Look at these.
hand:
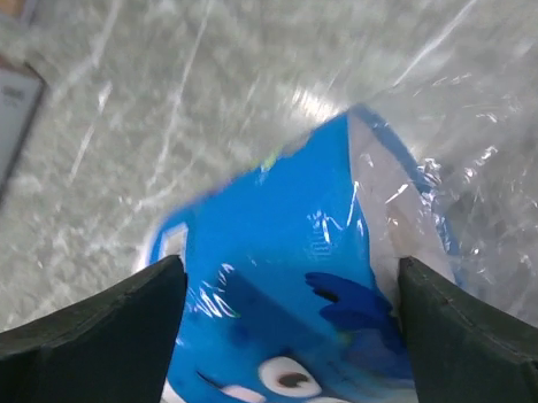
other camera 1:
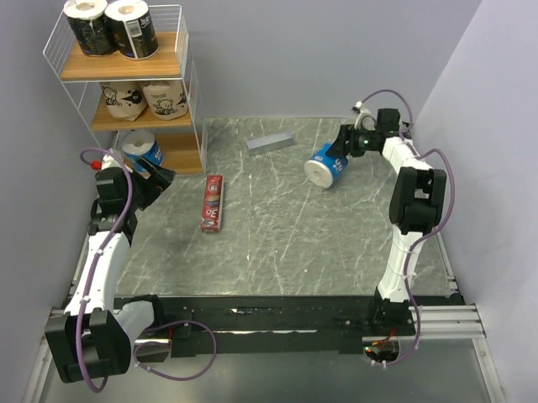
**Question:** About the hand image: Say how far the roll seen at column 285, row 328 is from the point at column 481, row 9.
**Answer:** 18.5 centimeters

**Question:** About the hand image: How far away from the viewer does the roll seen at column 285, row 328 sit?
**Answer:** 14.1 centimeters

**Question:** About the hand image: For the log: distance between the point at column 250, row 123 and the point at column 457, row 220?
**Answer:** 14.5 centimeters

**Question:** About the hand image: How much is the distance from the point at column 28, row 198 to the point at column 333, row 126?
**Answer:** 38.4 centimeters

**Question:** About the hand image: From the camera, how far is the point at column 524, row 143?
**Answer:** 20.0 centimeters

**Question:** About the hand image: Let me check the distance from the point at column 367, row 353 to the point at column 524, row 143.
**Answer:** 13.1 centimeters

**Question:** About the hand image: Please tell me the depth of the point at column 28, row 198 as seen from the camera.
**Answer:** 44.4 centimeters

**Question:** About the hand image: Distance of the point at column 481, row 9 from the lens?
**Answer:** 21.7 centimeters

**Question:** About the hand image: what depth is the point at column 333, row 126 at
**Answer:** 15.3 centimeters

